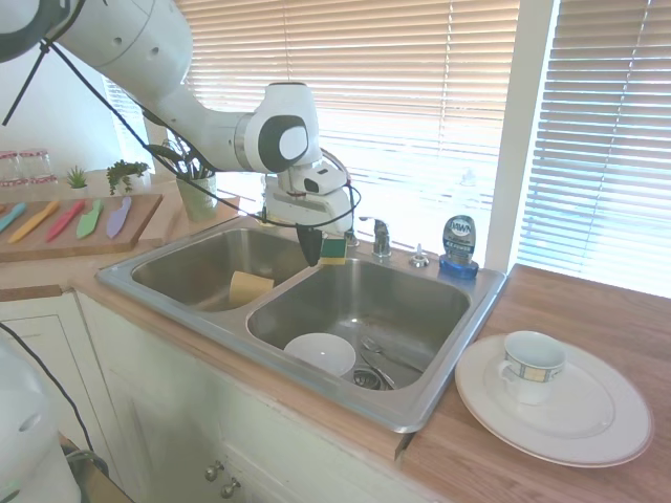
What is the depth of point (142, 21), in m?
0.40
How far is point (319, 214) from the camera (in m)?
0.74
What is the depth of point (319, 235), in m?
0.80
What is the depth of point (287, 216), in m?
0.80
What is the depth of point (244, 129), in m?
0.61
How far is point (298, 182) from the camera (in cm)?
70.9
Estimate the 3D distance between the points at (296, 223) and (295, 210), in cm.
3.7
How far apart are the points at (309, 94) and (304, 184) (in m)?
0.15
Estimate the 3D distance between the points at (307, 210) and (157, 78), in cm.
36.1
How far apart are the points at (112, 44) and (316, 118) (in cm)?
35.2
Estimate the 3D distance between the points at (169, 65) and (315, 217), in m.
0.37
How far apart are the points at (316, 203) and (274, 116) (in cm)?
17.7
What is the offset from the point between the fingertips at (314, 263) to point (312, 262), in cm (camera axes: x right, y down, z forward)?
-0.1, -0.3, -1.8
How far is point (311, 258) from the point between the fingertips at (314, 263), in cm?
2.5
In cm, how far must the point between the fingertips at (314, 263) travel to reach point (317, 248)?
4.1
